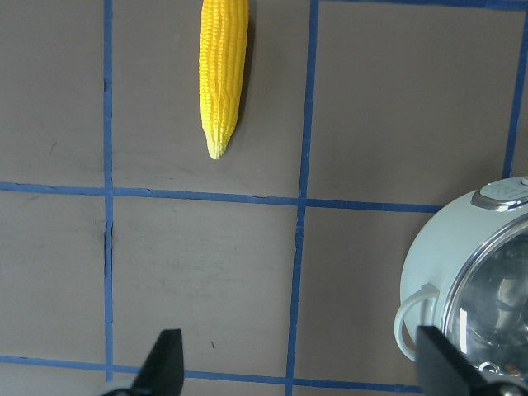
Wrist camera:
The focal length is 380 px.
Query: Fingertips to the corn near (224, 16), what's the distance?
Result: 35.3 centimeters
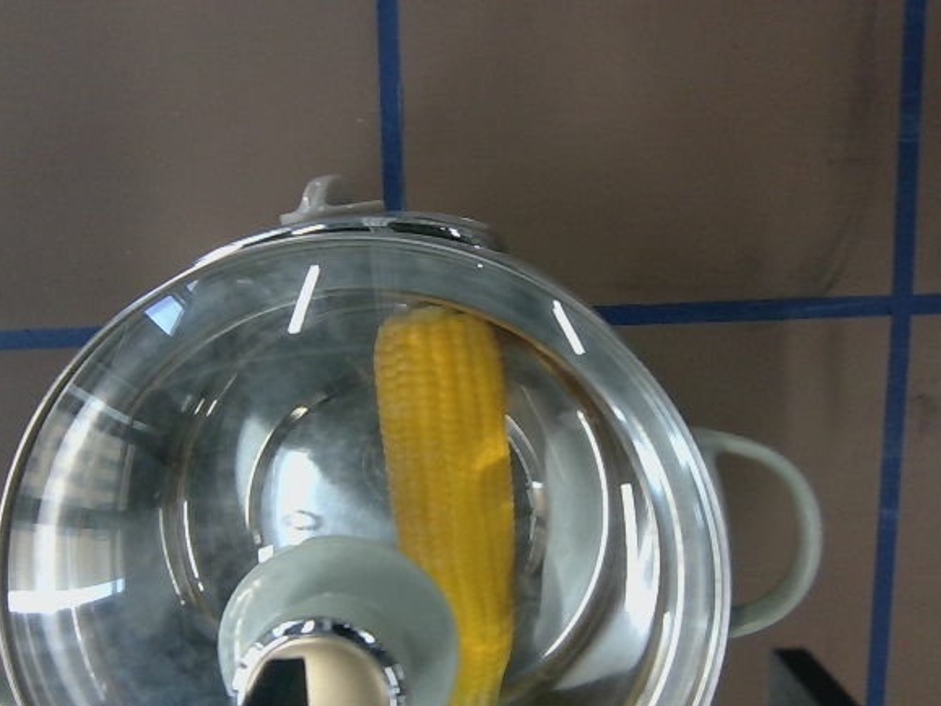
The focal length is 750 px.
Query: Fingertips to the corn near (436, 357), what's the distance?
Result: 13.7 centimeters
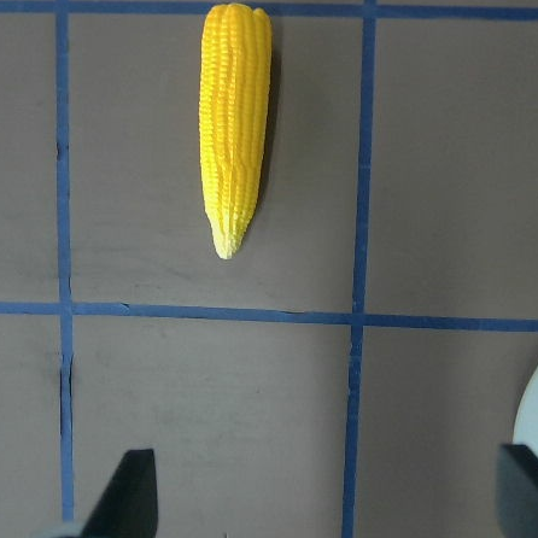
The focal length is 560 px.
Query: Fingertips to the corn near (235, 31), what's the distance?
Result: 32.5 centimeters
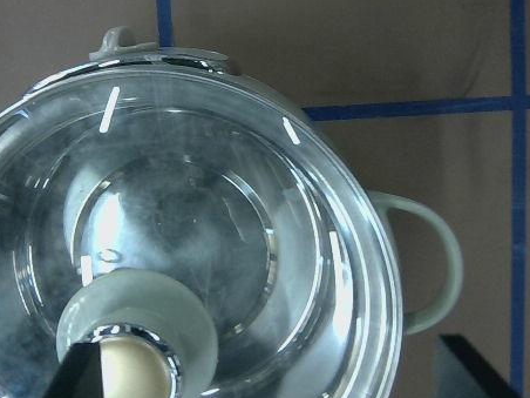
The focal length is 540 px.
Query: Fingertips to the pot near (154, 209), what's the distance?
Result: 20.0 centimeters
